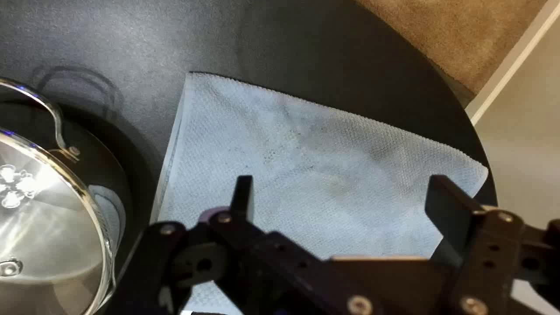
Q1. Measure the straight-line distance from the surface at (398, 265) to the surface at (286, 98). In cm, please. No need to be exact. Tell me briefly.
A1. As the crow flies, the surface at (398, 265) to the surface at (286, 98) is 32 cm.

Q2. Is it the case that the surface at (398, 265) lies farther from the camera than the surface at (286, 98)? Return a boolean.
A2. false

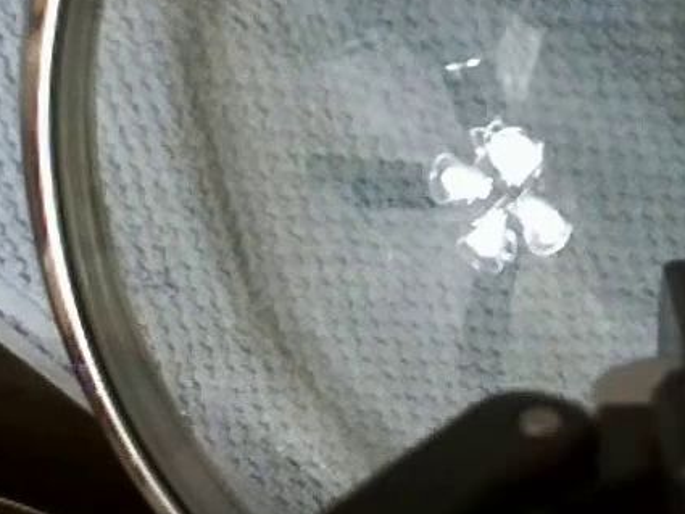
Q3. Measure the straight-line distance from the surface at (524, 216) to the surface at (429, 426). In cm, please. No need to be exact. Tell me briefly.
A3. As the crow flies, the surface at (524, 216) to the surface at (429, 426) is 6 cm.

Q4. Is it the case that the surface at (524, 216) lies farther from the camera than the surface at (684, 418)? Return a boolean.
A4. true

